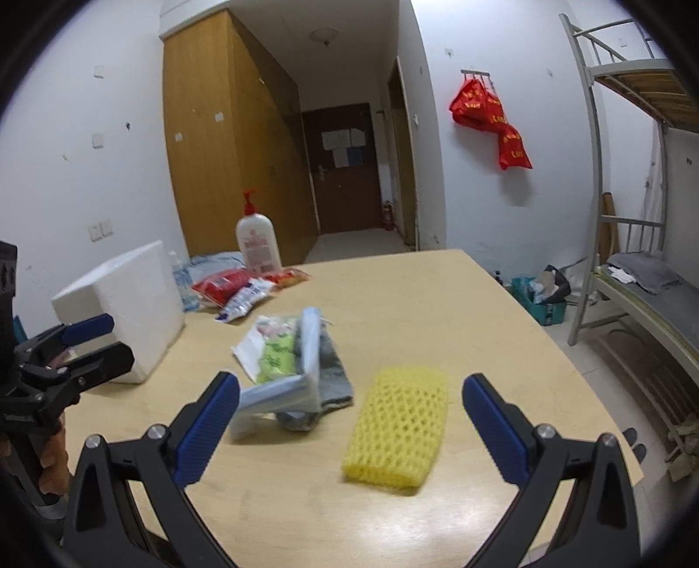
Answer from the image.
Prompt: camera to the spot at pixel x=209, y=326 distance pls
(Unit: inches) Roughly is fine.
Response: 17 in

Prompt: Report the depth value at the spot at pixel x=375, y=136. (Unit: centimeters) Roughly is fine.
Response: 355 cm

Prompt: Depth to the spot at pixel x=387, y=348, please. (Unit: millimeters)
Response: 311 mm

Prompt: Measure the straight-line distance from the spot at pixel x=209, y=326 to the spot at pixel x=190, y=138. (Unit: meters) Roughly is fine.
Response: 1.76 m

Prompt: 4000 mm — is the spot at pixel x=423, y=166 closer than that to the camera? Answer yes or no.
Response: Yes

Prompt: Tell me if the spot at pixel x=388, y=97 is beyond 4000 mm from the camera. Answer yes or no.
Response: No

